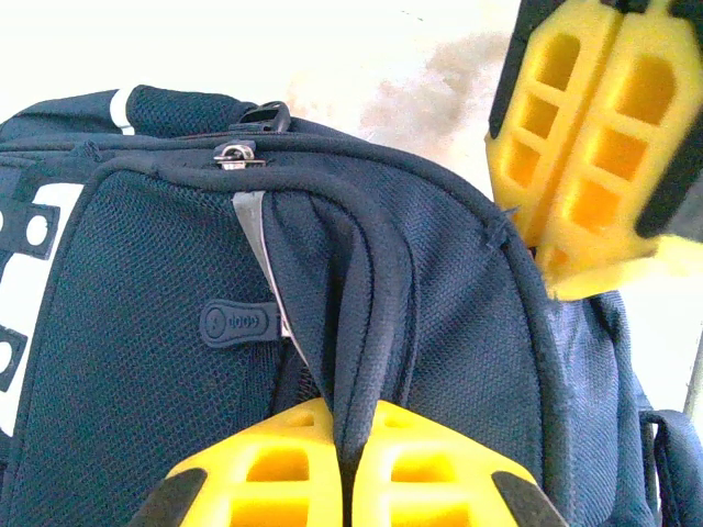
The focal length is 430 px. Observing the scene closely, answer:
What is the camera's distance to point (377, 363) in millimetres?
76

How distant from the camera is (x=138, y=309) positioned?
11.9 cm

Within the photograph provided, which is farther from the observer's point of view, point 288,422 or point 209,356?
point 209,356

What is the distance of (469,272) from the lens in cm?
10.1

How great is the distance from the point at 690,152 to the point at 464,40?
287 mm

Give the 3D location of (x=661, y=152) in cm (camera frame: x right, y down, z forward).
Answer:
(5.5, -2.0, 7.4)

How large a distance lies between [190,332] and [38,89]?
1.312 feet

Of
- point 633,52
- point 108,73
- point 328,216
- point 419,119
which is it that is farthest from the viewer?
point 108,73

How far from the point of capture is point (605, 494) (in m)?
0.107

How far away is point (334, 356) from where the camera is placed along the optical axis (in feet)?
0.283

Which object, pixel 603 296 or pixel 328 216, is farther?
pixel 603 296

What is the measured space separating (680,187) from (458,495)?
0.201 feet

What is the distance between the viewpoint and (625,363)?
121 mm

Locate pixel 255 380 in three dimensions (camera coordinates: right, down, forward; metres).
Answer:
(-0.022, 0.028, 0.105)

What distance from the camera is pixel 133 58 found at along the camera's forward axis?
373 mm

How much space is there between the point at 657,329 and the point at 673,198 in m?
0.202

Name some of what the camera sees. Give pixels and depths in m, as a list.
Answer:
- student bag (165,275): 0.117 m

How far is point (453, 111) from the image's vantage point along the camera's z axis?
298 mm
